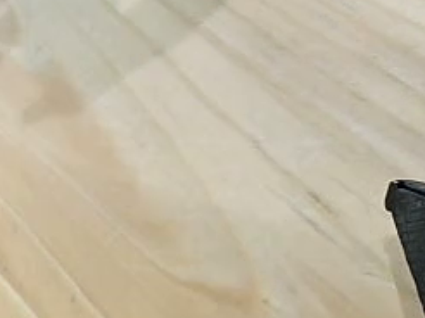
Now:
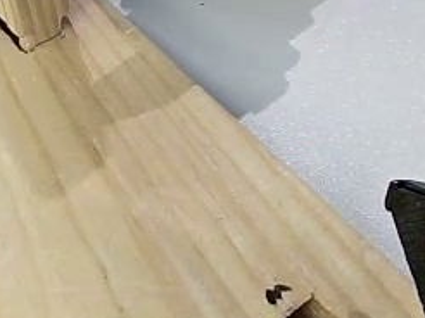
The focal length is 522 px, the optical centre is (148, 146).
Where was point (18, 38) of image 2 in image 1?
moved
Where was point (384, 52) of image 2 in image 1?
out of view
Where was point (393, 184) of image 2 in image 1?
on the gripper
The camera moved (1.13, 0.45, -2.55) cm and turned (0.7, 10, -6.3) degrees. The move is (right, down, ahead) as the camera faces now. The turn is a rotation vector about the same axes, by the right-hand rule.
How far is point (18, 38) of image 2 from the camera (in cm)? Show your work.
Same point in image 1: it moved, so can't triangulate
Depth ≈ 16.6 cm
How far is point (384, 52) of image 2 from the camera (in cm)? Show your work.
Same point in image 1: out of view, so can't triangulate
Depth ≈ 17.5 cm
